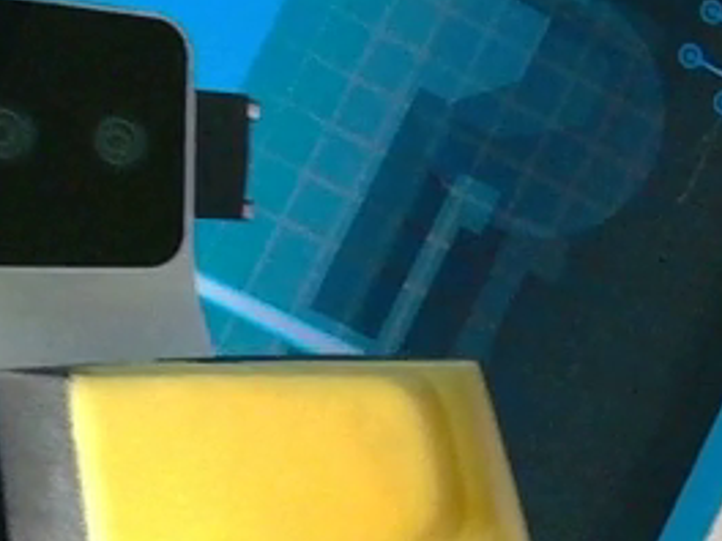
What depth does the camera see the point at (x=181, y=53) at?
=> 18 cm
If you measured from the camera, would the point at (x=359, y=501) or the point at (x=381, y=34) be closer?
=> The point at (x=359, y=501)
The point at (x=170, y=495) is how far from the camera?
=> 10 cm
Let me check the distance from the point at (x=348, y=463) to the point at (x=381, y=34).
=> 69 cm
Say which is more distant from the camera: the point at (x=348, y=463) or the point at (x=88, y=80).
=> The point at (x=88, y=80)
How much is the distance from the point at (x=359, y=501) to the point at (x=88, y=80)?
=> 10 cm
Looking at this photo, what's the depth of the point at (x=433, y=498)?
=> 9 cm
